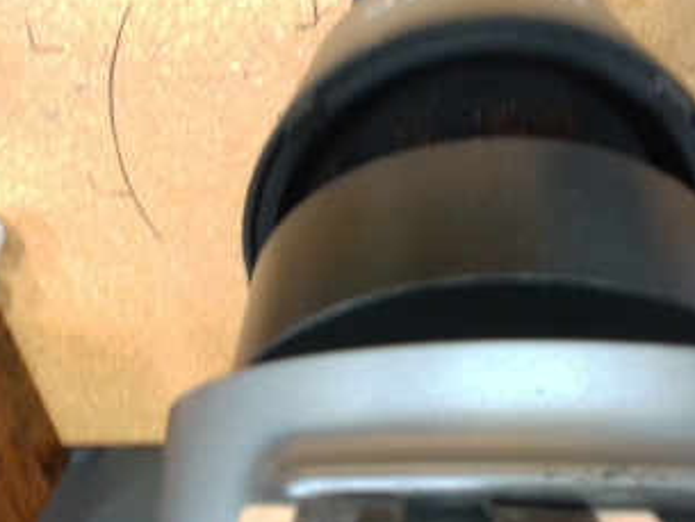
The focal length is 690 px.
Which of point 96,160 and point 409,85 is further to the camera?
point 96,160

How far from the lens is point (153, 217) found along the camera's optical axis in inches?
19.51

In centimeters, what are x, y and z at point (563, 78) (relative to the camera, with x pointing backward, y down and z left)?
(-15.3, -4.0, -4.8)

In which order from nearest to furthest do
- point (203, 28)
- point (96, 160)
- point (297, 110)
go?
point (297, 110), point (203, 28), point (96, 160)

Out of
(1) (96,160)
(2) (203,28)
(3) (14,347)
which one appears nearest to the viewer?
(2) (203,28)

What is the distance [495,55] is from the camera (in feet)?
0.490

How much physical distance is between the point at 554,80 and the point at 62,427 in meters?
0.574

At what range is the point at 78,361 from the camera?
57.1cm

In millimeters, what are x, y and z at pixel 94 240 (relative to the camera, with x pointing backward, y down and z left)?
(-511, -15, 182)

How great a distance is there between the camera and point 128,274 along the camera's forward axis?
0.523 metres

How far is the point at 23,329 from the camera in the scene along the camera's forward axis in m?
0.561

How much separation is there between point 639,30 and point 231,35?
238 millimetres

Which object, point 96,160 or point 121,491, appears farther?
point 121,491

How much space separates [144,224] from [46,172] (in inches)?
2.86

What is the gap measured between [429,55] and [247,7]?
29.6 centimetres

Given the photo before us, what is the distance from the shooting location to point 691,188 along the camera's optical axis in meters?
0.159

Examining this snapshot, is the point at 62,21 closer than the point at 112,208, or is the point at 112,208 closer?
the point at 62,21

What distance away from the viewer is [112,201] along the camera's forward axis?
0.493m

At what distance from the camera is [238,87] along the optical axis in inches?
17.35

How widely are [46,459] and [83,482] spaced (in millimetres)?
36

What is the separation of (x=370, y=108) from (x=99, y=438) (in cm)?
53.8

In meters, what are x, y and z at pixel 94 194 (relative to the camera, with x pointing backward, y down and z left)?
(-0.492, -0.046, 0.176)

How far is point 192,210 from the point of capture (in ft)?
1.605
